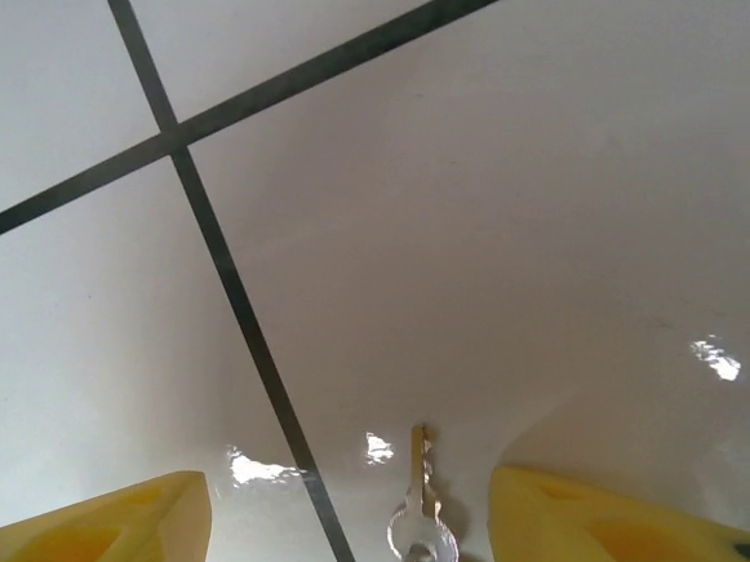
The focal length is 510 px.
the key @ (418, 490) lateral offset from the gripper axis	Right 1.3 centimetres
camera-to-key @ (418, 490) distance	9.5 centimetres
